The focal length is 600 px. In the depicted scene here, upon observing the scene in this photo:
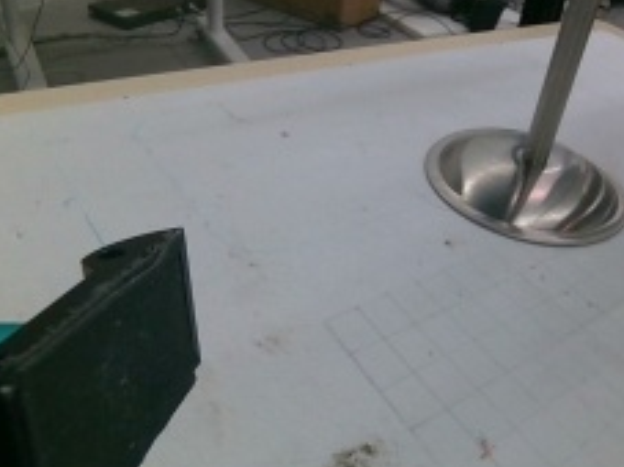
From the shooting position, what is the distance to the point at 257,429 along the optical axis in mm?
252

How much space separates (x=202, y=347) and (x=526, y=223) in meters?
0.212

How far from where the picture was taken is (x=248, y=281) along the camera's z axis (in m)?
0.320

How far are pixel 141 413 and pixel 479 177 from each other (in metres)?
0.359

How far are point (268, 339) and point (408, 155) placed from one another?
202 mm

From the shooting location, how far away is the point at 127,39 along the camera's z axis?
6.942ft

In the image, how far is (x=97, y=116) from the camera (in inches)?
17.49

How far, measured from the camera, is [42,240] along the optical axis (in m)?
0.338

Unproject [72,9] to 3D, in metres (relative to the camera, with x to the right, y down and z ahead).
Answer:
(-0.834, -0.800, 2.283)

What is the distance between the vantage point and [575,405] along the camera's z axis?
26.4 centimetres

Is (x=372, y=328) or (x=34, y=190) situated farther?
(x=34, y=190)

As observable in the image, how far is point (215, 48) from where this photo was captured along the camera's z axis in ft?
6.715

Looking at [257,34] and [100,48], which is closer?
[100,48]

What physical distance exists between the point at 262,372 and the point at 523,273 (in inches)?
6.36

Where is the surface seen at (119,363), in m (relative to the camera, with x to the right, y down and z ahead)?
(-0.022, 0.015, 0.075)

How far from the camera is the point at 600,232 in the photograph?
0.367m

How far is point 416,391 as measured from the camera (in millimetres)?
268

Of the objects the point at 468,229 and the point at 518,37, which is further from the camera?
the point at 518,37

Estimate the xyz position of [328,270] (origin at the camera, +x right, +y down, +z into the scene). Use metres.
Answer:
(0.010, 0.020, 0.331)

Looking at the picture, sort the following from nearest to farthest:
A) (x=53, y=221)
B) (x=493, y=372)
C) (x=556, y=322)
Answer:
(x=493, y=372) → (x=556, y=322) → (x=53, y=221)

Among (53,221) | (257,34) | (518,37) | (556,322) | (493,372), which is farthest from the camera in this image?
(257,34)

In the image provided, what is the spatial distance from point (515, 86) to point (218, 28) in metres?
1.694

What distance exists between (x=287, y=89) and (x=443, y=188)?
0.581 ft
